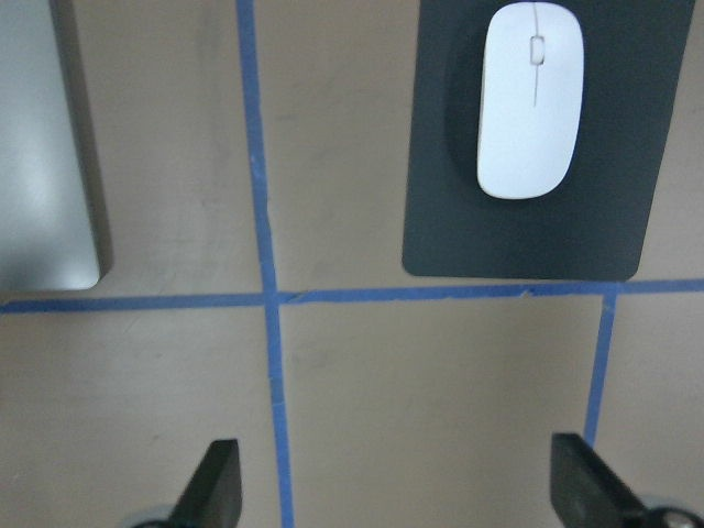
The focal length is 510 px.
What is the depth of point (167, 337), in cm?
35.4
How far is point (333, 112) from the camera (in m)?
0.311
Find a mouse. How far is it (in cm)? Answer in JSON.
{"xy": [529, 98], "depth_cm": 29.2}
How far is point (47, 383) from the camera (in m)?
0.362
